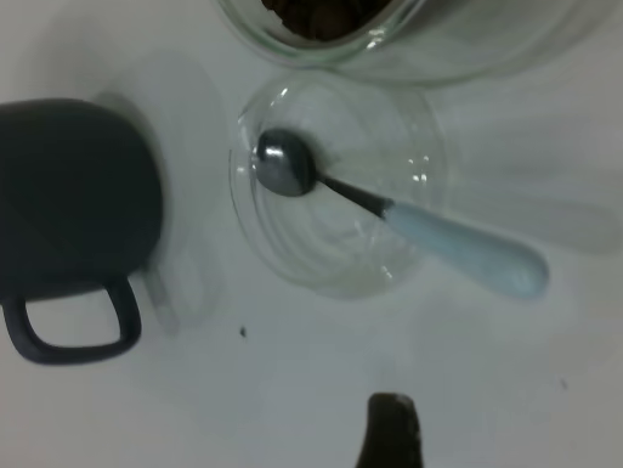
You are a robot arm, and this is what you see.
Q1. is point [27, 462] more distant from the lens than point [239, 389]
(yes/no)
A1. yes

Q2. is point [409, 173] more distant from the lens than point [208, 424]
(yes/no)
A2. no

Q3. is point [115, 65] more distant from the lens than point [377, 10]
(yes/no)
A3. yes

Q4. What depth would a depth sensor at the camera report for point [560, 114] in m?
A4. about 0.218 metres

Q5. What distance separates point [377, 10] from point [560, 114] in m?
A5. about 0.077 metres

